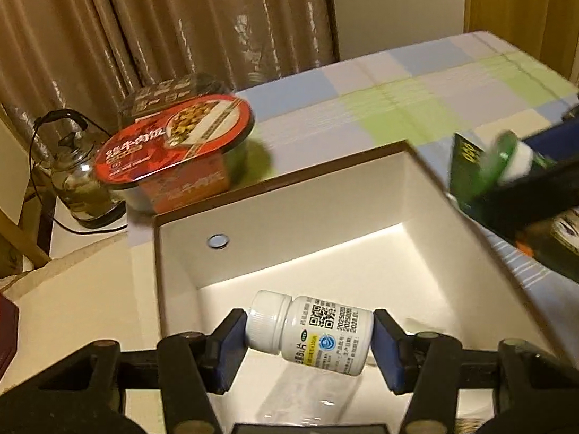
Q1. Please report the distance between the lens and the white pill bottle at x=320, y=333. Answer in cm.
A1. 14 centimetres

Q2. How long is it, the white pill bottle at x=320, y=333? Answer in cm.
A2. 4 centimetres

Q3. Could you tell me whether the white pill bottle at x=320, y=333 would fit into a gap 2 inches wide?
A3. yes

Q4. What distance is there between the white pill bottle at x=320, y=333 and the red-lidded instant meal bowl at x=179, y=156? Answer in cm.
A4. 34 centimetres

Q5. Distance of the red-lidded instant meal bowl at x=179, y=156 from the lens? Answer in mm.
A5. 419 millimetres

